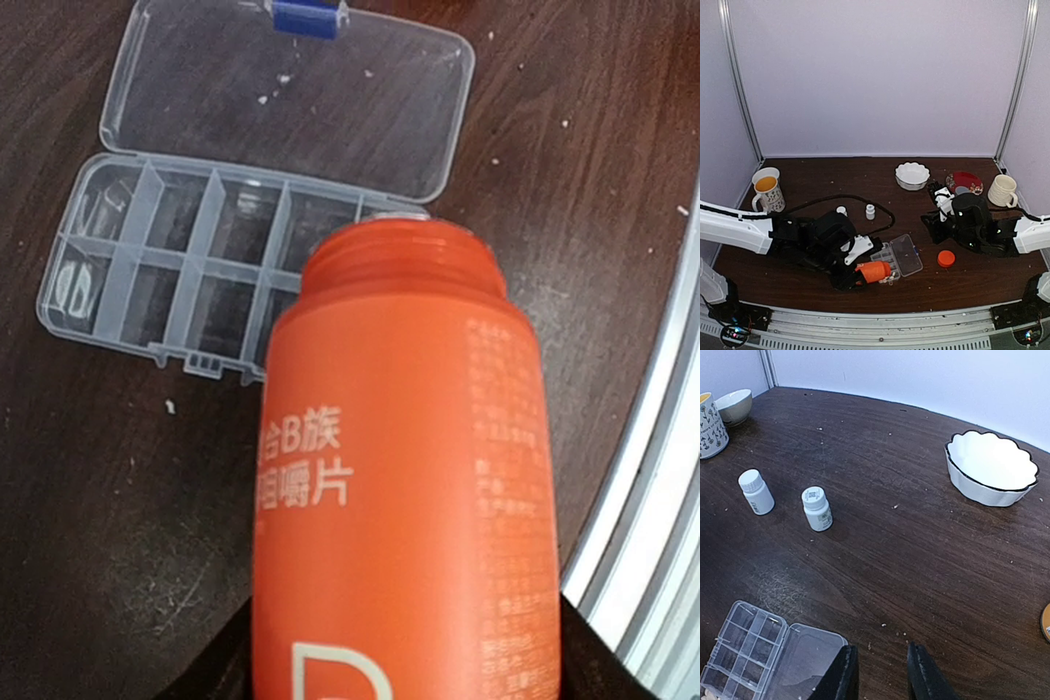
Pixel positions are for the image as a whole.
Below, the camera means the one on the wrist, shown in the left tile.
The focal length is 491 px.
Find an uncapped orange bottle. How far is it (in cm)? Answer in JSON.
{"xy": [403, 480], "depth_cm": 6.1}
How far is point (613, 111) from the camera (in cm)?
19.5
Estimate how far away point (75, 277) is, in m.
0.142
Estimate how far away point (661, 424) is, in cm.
18.1
